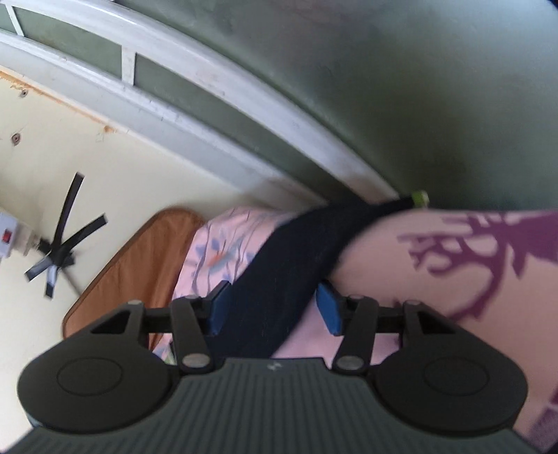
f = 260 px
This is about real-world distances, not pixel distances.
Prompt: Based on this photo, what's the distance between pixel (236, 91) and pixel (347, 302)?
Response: 22.5cm

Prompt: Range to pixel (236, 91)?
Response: 23.1cm

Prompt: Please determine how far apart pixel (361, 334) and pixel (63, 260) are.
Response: 49.3cm

